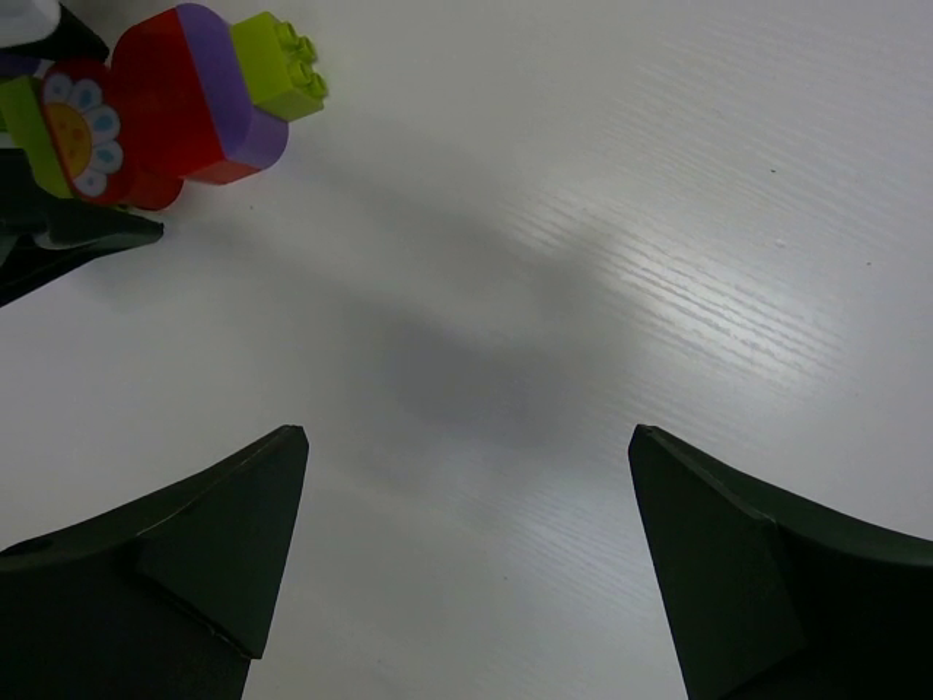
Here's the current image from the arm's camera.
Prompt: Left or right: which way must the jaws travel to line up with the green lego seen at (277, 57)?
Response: left

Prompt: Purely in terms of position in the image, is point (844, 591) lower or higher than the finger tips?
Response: lower

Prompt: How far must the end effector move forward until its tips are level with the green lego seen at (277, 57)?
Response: 16.0 centimetres

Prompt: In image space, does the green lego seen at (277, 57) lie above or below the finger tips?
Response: above

